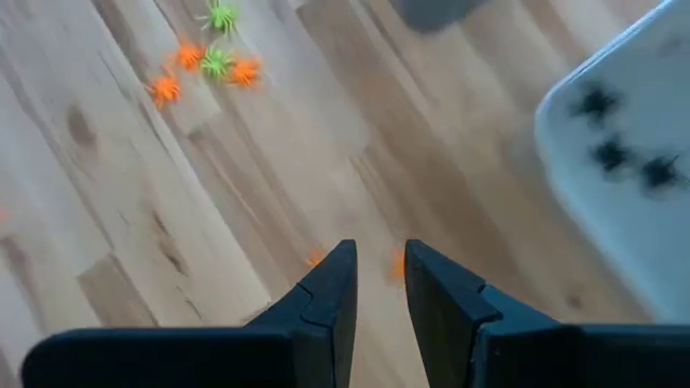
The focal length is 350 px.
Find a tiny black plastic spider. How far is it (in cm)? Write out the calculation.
Pixel: (599, 104)
Edge pixels: (590, 118), (604, 89)
Span in pixels = √((604 - 590)² + (118 - 89)²) = 32 px
True span ≈ 2.2 cm
Distance = focal length × true span / span in pixels = 350 × 2.2 / 32 = 24.1 cm
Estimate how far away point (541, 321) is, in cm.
6.0
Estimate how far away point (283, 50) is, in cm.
26.6
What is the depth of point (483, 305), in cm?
6.5
